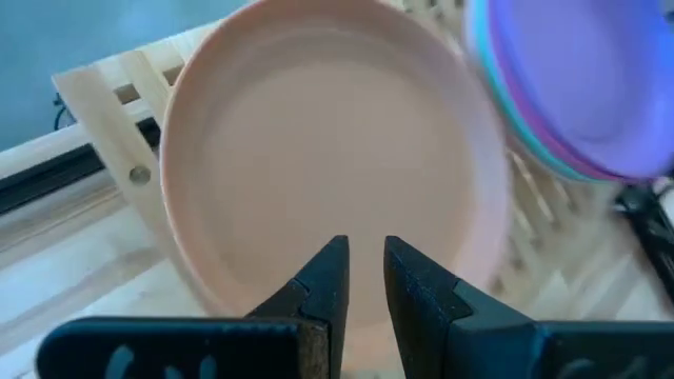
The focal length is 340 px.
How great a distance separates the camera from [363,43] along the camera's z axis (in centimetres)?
19.1

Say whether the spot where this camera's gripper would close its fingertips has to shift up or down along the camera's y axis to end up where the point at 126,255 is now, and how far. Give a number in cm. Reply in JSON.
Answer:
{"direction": "down", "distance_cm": 3.5}

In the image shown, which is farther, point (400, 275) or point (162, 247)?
point (162, 247)

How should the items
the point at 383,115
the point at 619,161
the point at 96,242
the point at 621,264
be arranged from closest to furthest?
the point at 383,115, the point at 619,161, the point at 96,242, the point at 621,264

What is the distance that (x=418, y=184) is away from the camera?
20.7 cm

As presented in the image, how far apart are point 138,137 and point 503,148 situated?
0.649ft

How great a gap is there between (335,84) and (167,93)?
86mm

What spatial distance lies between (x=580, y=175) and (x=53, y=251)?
395 mm

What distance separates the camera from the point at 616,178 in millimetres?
216

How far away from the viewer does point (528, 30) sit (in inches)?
8.85

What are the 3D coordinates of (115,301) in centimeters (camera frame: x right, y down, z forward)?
(-18.8, 9.1, 28.3)

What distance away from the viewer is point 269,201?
0.169 meters

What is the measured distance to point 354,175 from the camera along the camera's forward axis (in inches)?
7.60

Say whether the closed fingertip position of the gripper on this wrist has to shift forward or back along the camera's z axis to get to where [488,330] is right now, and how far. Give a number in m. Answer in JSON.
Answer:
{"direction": "back", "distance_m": 0.061}

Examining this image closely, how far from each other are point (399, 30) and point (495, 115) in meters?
0.076

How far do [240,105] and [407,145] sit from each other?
3.92 inches

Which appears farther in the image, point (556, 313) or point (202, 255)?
point (556, 313)

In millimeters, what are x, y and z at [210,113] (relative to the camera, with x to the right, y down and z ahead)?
(-59, -36, 154)

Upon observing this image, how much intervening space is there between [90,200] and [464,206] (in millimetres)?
298

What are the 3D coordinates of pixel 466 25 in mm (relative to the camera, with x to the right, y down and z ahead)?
(85, -112, 228)

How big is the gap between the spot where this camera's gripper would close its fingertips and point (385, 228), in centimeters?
8.8

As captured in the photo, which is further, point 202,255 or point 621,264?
point 621,264

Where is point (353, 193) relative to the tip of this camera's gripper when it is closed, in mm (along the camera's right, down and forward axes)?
(-2, -19, 82)

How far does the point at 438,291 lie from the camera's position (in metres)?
0.070

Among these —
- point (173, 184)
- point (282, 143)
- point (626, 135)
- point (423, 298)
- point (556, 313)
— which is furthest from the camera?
point (556, 313)

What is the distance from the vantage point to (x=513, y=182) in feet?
0.810

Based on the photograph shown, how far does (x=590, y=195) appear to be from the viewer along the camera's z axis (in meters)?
0.284
